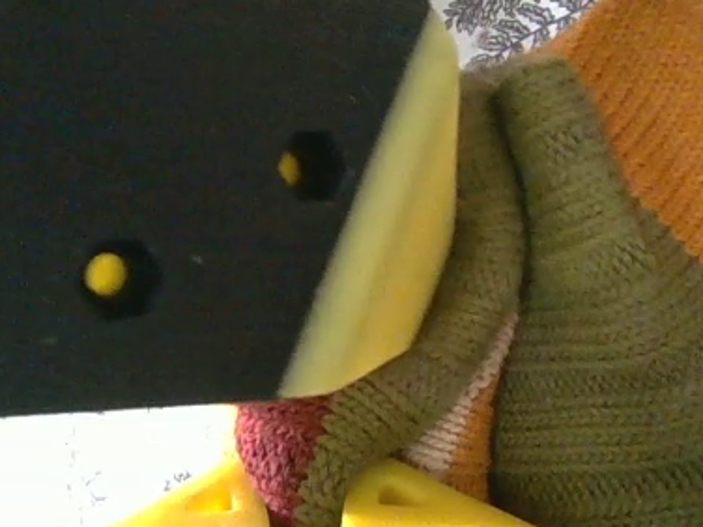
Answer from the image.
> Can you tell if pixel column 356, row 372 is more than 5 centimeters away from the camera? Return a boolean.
True
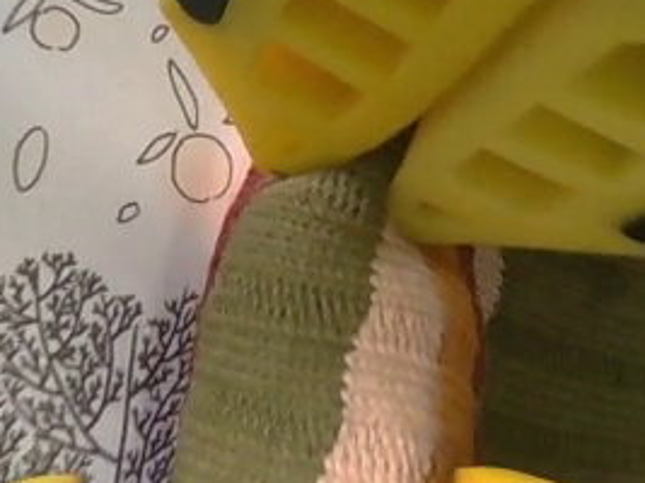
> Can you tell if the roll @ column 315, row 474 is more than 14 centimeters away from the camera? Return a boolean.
False
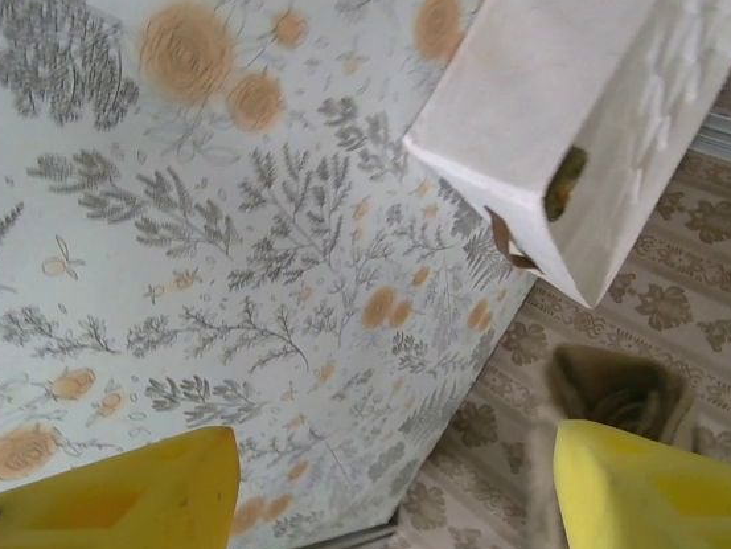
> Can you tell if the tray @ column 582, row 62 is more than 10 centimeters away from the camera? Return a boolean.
True
